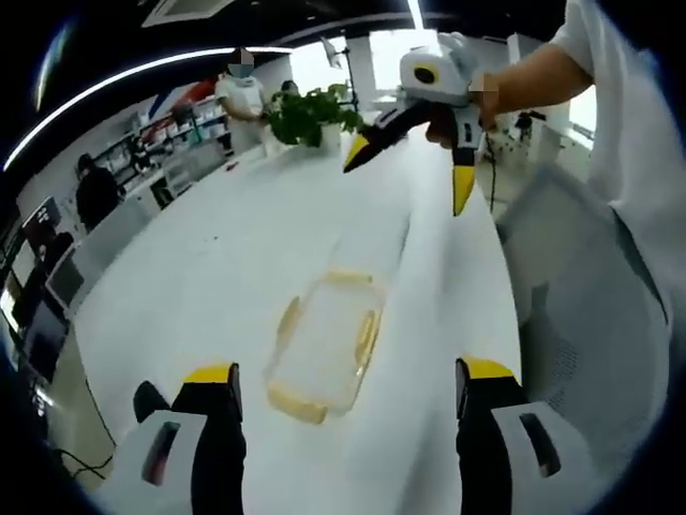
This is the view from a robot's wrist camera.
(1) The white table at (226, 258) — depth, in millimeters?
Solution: about 406 mm
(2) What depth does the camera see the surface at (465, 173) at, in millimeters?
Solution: about 185 mm
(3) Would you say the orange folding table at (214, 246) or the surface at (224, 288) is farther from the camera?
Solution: not found
